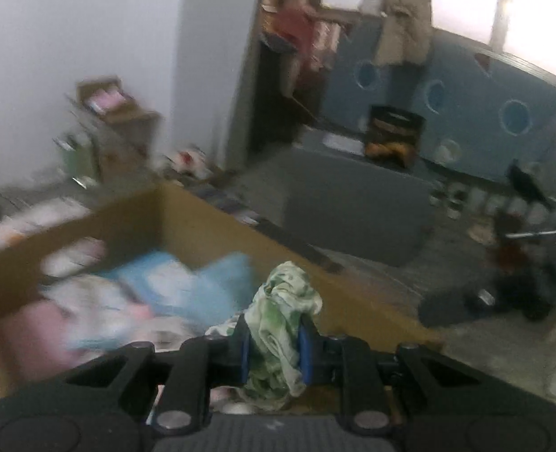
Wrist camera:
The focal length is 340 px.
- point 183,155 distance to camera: 5 ft
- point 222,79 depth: 5 ft
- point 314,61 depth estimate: 8 ft
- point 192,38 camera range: 4 ft
